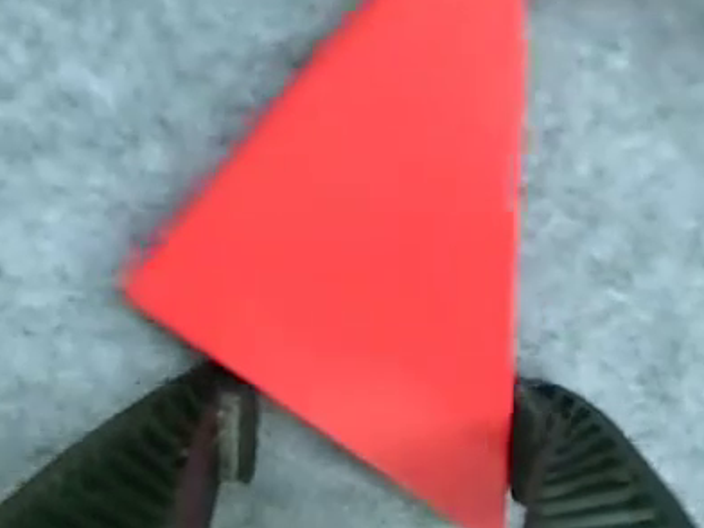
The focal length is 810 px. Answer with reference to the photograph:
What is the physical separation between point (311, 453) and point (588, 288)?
4.7 cm

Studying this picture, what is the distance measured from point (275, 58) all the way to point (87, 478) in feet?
0.17

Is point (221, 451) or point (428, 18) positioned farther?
point (221, 451)

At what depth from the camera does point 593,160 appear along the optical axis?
10.1cm

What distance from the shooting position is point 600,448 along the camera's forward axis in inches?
4.00

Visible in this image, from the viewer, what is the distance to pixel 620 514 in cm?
9.2

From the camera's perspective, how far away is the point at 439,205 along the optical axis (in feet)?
0.32

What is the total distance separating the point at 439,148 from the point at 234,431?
0.151 ft

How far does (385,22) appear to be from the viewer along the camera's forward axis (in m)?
0.09

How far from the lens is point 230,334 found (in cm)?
10.4

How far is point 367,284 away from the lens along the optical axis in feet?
0.33

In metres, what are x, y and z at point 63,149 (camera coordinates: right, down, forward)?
(-0.036, -0.014, 0.099)

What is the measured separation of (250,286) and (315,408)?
2.0 cm

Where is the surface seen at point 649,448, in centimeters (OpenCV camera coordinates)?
(4.3, 2.7, 12.3)

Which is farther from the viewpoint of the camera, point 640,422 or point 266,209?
point 640,422

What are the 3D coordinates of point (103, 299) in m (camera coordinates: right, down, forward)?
(-0.034, 0.005, 0.109)

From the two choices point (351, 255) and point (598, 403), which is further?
point (598, 403)

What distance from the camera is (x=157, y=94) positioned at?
0.315ft

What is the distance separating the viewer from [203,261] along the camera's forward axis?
10.0cm

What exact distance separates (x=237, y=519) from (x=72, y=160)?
2.44 inches

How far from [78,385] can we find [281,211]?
0.04m
